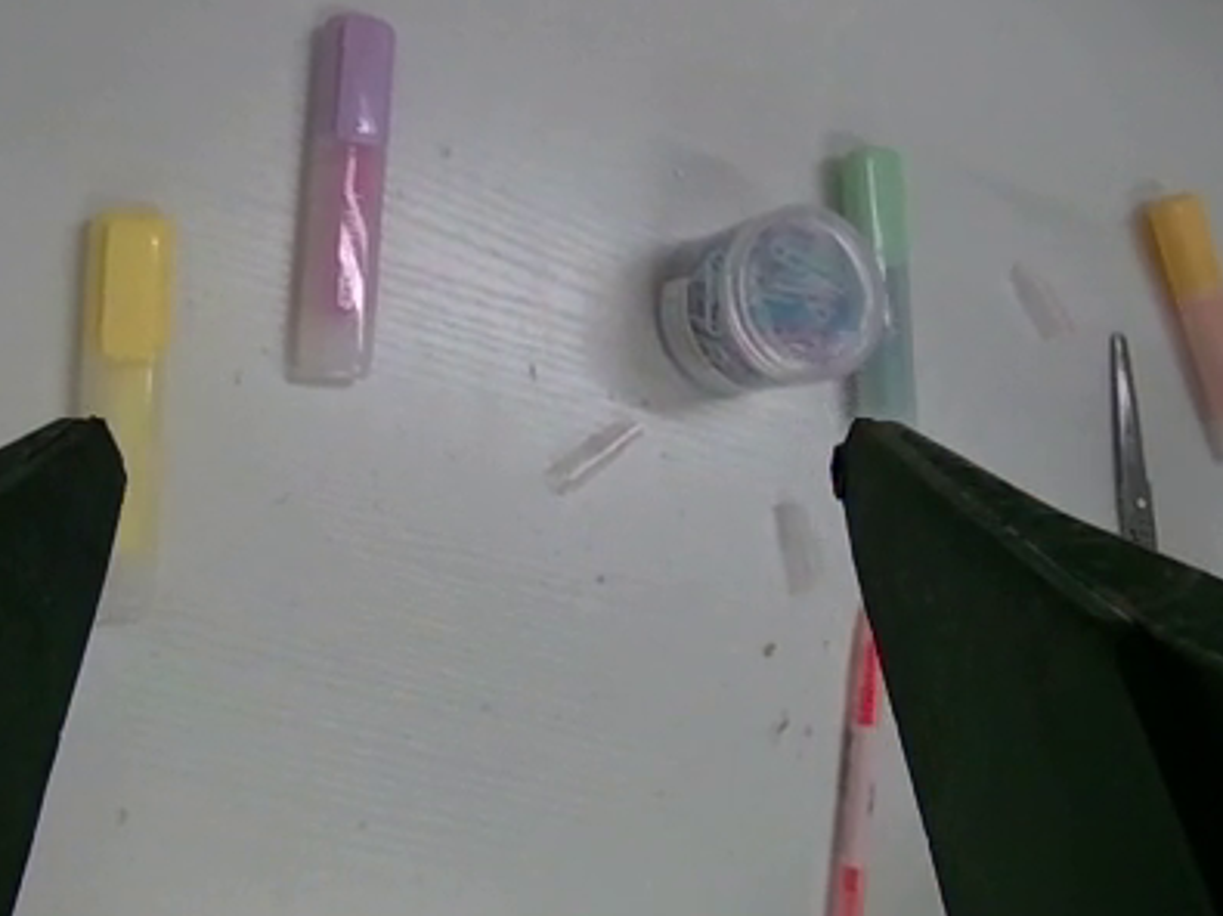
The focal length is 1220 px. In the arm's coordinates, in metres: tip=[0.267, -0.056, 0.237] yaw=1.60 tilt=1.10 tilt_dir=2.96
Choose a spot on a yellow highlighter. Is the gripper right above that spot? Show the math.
Yellow highlighter: pixel (128, 261)
Where the gripper would land: (219, 490)
Gap right in the image ≈ -0.030 m
Gap up in the image ≈ 0.066 m
Image right, in the arm's axes = (cos(yaw), sin(yaw)) = (cos(1.60), sin(1.60)) = (-0.029, 1.000)
Image up, in the arm's axes = (-sin(yaw), cos(yaw)) = (-1.000, -0.029)
Move = gap right × image right + gap up × image up = -0.030 × (-0.029, 1.000) + 0.066 × (-1.000, -0.029) = (-0.065, -0.032) m
Goal = tip + move = (0.267, -0.056) + (-0.065, -0.032) = (0.202, -0.088) m
Length of the move = √((-0.065)² + (-0.032)²) = 0.072 m
Lined up (within 0.02 m)? 0.072 ≥ 0.02, so no
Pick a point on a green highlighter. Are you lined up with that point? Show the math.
Green highlighter: pixel (871, 171)
Where the gripper would land: (219, 490)
Gap right in the image ≈ 0.234 m
Gap up in the image ≈ 0.118 m
Image right, in the arm's axes = (cos(yaw), sin(yaw)) = (cos(1.60), sin(1.60)) = (-0.029, 1.000)
Image up, in the arm's axes = (-sin(yaw), cos(yaw)) = (-1.000, -0.029)
Move = gap right × image right + gap up × image up = 0.234 × (-0.029, 1.000) + 0.118 × (-1.000, -0.029) = (-0.125, 0.231) m
Goal = tip + move = (0.267, -0.056) + (-0.125, 0.231) = (0.142, 0.175) m
Length of the move = √((-0.125)² + 0.231²) = 0.263 m
Lined up (within 0.02 m)? 0.263 ≥ 0.02, so no
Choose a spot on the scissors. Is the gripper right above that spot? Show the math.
Scissors: pixel (1125, 419)
Where the gripper would land: (219, 490)
Gap right in the image ≈ 0.369 m
Gap up in the image ≈ 0.028 m
Image right, in the arm's axes = (cos(yaw), sin(yaw)) = (cos(1.60), sin(1.60)) = (-0.029, 1.000)
Image up, in the arm's axes = (-sin(yaw), cos(yaw)) = (-1.000, -0.029)
Move = gap right × image right + gap up × image up = 0.369 × (-0.029, 1.000) + 0.028 × (-1.000, -0.029) = (-0.039, 0.368) m
Goal = tip + move = (0.267, -0.056) + (-0.039, 0.368) = (0.228, 0.312) m
Length of the move = √((-0.039)² + 0.368²) = 0.370 m
Lined up (within 0.02 m)? 0.370 ≥ 0.02, so no
